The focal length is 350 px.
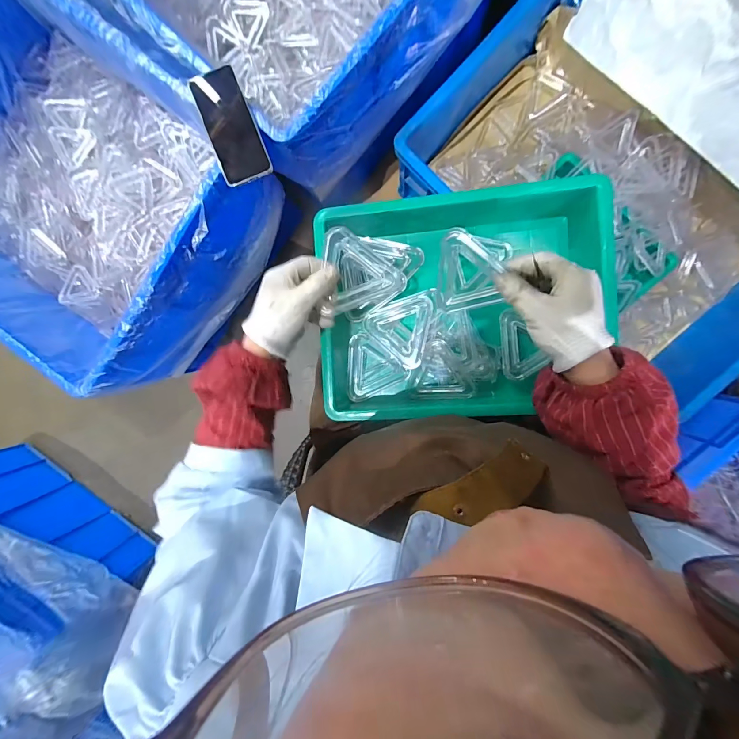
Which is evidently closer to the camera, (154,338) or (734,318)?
(154,338)

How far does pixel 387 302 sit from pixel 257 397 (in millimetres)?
230

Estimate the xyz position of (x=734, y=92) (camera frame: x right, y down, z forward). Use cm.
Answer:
(66.1, -50.1, 62.9)

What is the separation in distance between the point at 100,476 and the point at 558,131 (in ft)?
5.233

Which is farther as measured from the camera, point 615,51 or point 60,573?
point 60,573

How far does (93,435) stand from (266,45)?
3.721 feet

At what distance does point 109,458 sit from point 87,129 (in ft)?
2.933

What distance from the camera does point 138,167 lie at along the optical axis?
733 mm

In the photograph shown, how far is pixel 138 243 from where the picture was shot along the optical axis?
2.462 ft

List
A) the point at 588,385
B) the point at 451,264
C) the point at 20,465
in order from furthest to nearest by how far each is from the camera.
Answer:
the point at 20,465 > the point at 451,264 > the point at 588,385

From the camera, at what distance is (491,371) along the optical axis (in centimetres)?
47.5

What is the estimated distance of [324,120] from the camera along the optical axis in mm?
569

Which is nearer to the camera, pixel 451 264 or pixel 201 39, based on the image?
pixel 451 264

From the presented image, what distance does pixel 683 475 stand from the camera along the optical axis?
0.657 m

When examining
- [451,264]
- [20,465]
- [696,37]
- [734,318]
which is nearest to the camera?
[451,264]

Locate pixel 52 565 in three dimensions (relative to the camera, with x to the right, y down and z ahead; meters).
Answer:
(-0.757, 0.467, 0.831)

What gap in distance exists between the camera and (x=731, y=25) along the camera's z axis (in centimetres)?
58.4

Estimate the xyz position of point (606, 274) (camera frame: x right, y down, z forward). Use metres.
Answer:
(0.266, -0.107, 0.391)

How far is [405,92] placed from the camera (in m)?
0.672

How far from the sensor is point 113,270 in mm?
776

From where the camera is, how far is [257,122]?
54.5 cm

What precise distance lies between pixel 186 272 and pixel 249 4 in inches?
23.59

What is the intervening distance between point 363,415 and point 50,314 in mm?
804
